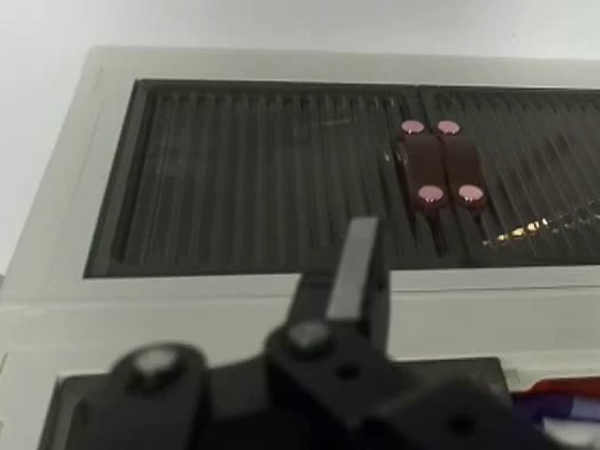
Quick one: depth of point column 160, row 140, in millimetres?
552 mm.

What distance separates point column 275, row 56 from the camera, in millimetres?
624 mm.

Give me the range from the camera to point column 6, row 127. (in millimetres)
673 mm.

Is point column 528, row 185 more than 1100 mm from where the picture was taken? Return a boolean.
False

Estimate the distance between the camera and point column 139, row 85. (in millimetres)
592 mm.

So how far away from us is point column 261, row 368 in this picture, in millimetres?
121 mm.

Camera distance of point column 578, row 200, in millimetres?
499 mm.

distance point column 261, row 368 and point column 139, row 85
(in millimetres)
495 mm.

